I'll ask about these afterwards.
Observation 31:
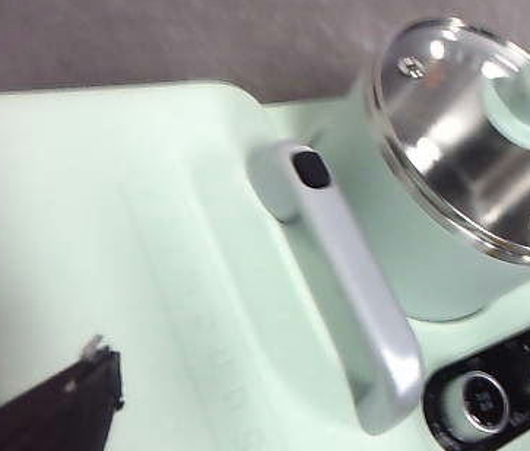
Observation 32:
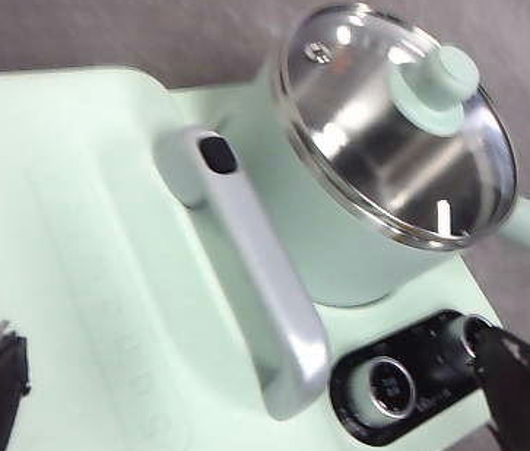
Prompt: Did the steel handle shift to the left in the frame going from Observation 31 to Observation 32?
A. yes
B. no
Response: A

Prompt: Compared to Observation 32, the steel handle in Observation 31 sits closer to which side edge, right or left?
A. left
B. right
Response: B

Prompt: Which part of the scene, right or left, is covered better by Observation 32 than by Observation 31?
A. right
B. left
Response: A

